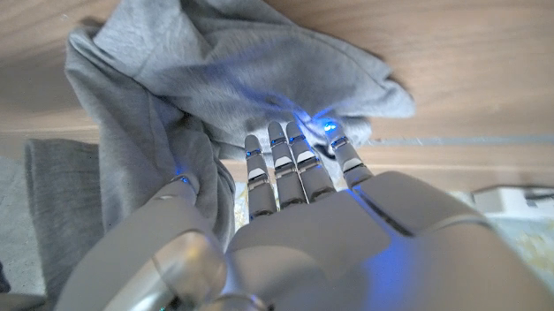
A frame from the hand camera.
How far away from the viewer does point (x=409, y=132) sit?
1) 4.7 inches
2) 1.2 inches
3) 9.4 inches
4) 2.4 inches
3
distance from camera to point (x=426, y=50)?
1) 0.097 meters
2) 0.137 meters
2
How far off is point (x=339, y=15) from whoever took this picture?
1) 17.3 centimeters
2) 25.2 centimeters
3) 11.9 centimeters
3
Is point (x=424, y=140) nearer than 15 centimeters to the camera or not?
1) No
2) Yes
1
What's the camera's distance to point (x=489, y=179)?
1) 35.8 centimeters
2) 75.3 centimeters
1
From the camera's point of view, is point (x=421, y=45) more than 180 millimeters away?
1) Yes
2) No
2
